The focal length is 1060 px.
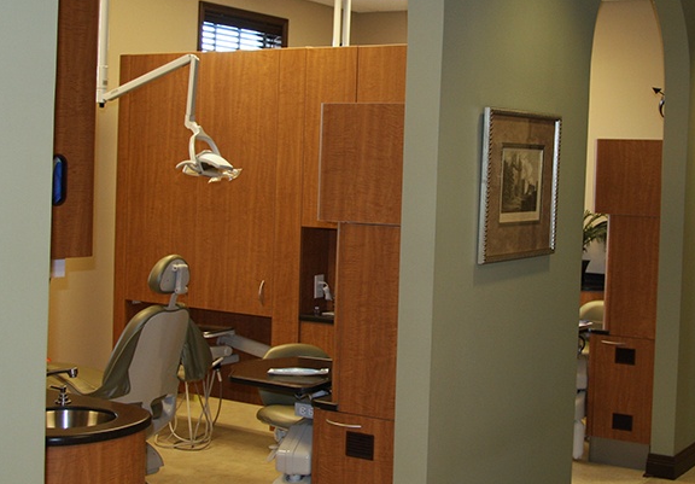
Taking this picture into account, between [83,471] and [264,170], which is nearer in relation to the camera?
[83,471]

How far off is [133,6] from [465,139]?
167 inches

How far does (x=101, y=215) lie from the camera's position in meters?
7.62

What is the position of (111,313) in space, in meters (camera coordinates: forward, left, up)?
(7.61, 1.66, -0.50)

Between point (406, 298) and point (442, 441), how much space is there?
1.71 ft

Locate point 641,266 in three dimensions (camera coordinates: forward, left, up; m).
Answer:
(6.13, -1.72, -0.14)

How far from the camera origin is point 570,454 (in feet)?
15.5

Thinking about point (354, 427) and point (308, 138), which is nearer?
point (354, 427)

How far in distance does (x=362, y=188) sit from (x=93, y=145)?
1324mm

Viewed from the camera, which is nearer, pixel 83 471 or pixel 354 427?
pixel 83 471

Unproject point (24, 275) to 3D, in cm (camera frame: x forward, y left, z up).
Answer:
(224, 67, -7)

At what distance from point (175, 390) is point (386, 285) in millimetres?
1643

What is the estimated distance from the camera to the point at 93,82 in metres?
2.70

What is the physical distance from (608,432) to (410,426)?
3.00m

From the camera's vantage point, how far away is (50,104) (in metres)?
2.26

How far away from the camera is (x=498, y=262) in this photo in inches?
157

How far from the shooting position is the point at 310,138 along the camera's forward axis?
6.74 meters

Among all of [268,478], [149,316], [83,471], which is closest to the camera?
[83,471]

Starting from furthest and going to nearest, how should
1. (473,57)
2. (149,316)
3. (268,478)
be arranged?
(268,478)
(149,316)
(473,57)

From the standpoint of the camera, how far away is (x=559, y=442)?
15.2 ft

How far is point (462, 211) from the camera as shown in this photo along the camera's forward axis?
12.3 ft

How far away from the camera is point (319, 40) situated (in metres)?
9.13

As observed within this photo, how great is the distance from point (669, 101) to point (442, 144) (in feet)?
9.22
